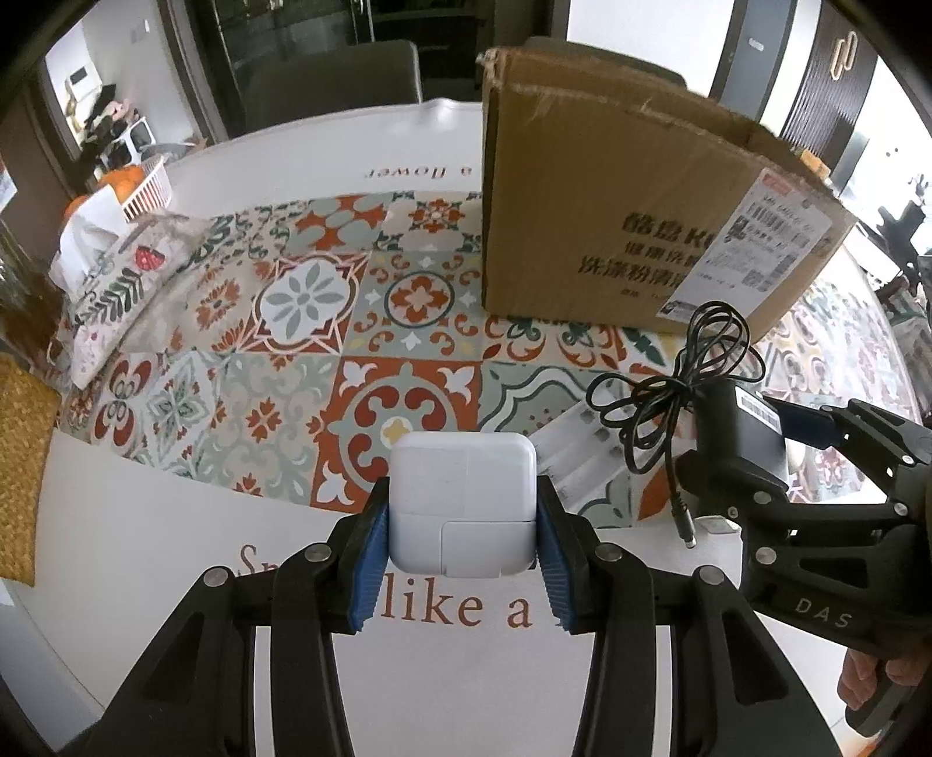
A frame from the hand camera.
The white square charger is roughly 4 cm across.
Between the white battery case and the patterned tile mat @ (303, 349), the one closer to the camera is the white battery case.
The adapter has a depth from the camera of 12 cm.
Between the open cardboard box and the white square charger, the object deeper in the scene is the open cardboard box.
